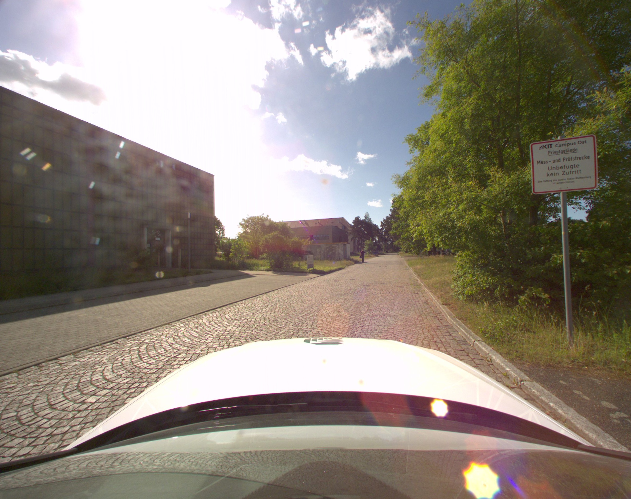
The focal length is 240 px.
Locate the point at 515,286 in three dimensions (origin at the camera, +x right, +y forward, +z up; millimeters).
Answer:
(3995, 4823, -778)

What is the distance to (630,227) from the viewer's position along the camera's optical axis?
375 cm

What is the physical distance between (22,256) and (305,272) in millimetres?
15951

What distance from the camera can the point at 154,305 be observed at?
6.73m

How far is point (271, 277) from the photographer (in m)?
13.9

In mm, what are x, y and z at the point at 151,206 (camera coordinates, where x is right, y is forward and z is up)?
(-14324, 20064, 3528)

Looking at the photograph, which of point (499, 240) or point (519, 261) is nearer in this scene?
point (519, 261)

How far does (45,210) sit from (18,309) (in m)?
12.0

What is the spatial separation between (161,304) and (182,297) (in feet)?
3.77

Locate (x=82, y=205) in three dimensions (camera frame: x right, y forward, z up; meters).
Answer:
(-15.72, 15.61, 2.79)

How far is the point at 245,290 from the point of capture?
9595 mm

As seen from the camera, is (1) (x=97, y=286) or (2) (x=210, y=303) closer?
(2) (x=210, y=303)

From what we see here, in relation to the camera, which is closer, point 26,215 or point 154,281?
point 154,281

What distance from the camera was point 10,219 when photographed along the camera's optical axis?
12659 millimetres

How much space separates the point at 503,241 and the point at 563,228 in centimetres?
251

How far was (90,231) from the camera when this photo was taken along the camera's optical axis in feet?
52.4

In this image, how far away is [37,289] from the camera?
28.8ft

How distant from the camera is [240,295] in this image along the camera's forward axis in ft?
27.2

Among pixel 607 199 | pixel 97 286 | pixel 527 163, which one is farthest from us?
pixel 97 286

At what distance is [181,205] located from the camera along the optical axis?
23.0 meters

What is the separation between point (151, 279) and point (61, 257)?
756 cm

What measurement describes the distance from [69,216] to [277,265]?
13655mm

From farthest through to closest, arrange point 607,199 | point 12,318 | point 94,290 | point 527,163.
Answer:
point 94,290
point 12,318
point 607,199
point 527,163
